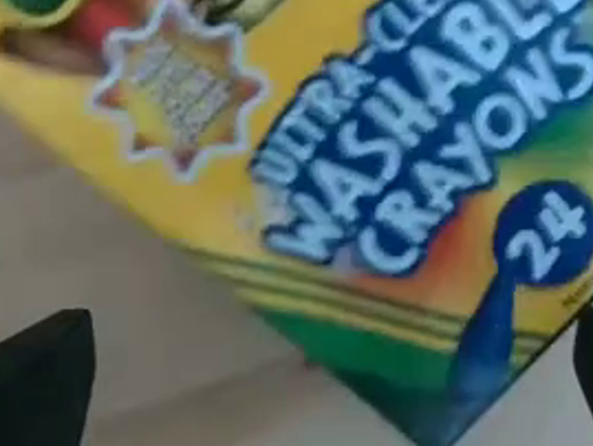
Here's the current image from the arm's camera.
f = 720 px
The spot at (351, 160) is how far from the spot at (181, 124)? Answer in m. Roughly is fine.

Roughly 0.02 m in a straight line.

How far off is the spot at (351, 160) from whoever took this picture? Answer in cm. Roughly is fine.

It's roughly 10 cm from the lens.

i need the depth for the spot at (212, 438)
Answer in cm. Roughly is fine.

It's about 13 cm away.

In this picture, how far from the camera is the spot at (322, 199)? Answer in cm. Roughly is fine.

I'd say 10 cm.

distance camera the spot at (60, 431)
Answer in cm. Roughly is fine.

Around 9 cm.

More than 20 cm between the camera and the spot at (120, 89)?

No.

